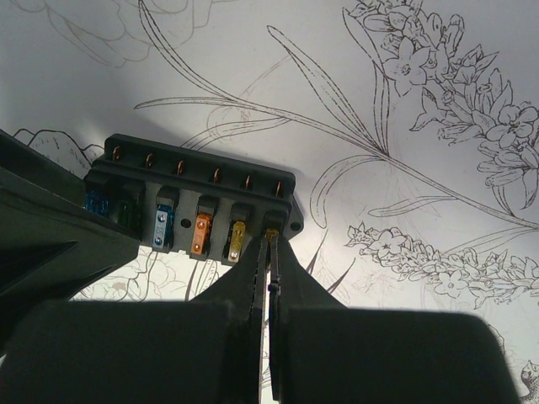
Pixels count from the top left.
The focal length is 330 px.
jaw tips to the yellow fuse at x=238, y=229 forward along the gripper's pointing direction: 0.8 centimeters
